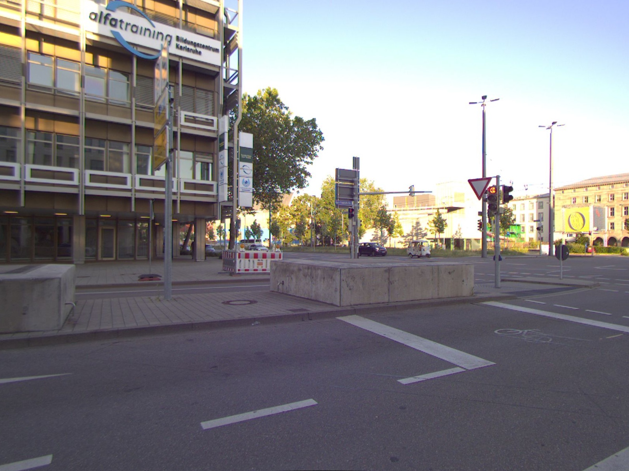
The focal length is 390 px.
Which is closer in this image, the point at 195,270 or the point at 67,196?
the point at 195,270

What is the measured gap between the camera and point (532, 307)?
8071 mm

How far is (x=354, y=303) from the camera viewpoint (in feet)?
25.4

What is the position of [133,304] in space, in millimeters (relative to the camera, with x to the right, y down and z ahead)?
(-3572, 1310, 7719)

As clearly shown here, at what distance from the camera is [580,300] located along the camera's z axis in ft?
29.9

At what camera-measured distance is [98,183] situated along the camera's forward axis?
849 inches

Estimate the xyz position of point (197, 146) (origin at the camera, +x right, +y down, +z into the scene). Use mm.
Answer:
(-7639, -5547, 25543)

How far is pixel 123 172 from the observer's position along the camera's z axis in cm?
2225

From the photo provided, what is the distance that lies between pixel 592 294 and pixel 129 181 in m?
22.3

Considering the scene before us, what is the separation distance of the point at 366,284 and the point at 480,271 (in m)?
12.6

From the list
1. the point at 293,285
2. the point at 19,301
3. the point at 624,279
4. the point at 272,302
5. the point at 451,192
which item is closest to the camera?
the point at 19,301

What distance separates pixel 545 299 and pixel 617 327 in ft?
9.36

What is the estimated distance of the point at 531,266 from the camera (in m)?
21.3

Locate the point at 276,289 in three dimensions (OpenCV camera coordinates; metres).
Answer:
(-1.00, 1.37, 10.12)

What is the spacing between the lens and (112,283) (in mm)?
13797

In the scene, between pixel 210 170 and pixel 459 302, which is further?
pixel 210 170

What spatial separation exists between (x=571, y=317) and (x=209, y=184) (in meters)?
22.6

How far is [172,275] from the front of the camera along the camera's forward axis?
15752 mm

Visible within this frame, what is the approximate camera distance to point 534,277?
14.0 meters

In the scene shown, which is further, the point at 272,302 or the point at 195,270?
the point at 195,270

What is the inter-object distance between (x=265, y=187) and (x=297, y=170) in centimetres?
827

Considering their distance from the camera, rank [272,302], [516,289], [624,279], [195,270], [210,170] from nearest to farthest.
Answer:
[272,302], [516,289], [624,279], [195,270], [210,170]

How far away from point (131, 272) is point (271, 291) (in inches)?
412
